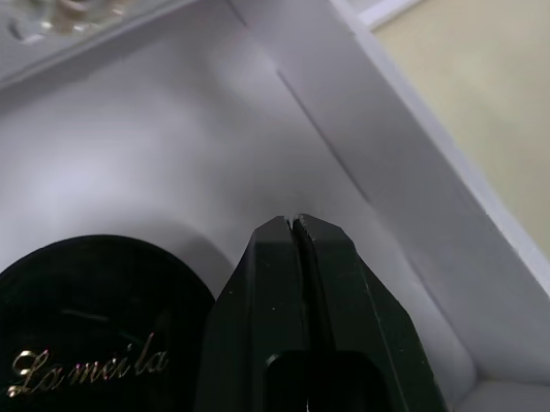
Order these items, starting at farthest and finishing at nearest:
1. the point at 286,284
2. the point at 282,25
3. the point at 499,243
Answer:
the point at 282,25
the point at 499,243
the point at 286,284

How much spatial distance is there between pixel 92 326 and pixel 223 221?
55mm

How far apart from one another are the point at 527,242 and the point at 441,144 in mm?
29

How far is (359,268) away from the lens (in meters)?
0.071

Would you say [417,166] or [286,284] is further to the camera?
[417,166]

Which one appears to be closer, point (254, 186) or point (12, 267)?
point (12, 267)

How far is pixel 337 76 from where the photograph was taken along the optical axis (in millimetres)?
118

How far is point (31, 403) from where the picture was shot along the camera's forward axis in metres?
0.073

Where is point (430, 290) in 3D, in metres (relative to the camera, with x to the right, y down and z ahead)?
(0.047, 0.026, 0.126)

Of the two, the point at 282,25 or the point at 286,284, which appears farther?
the point at 282,25

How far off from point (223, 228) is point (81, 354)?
0.057 meters

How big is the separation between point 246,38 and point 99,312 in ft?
0.357

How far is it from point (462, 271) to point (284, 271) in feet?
0.213

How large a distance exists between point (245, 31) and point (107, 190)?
7.6 cm

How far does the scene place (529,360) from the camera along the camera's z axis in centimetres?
10.4

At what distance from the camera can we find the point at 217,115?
13.7 centimetres

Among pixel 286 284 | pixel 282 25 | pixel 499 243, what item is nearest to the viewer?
pixel 286 284

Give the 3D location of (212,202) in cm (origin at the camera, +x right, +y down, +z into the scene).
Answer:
(-2.0, -0.1, 12.8)

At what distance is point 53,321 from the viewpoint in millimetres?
79

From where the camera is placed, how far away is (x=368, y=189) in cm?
13.2

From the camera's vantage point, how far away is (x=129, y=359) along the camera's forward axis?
79 mm

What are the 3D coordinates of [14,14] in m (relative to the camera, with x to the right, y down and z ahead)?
(-0.047, -0.034, 0.069)

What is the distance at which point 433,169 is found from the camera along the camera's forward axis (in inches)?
4.07
